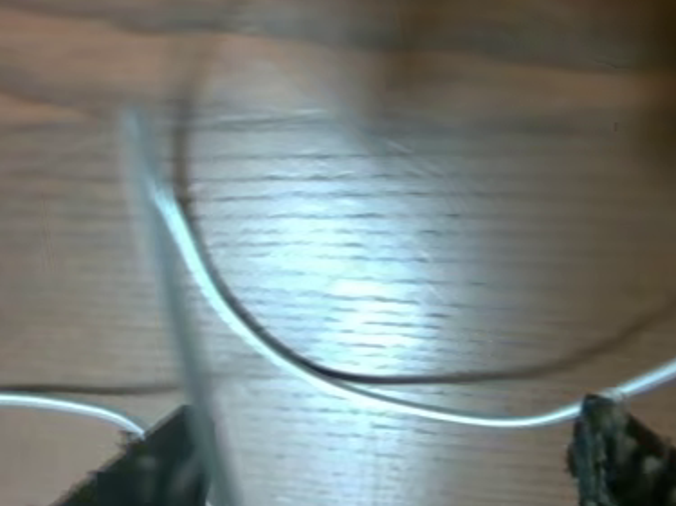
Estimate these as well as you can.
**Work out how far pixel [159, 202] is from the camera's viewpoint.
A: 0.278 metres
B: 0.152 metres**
B: 0.152 metres

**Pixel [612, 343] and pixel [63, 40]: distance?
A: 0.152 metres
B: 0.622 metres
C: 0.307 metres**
A: 0.152 metres

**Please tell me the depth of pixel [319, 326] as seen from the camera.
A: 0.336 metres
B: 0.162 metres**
B: 0.162 metres

